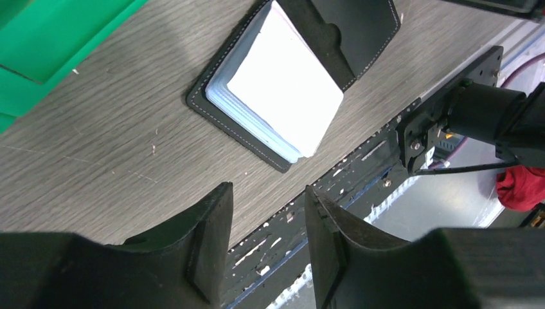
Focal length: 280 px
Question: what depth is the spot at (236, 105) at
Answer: Around 17.4 centimetres

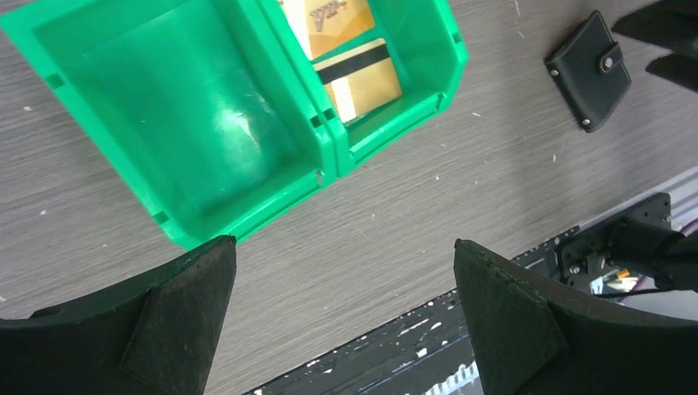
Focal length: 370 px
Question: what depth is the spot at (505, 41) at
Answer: Around 37.4 centimetres

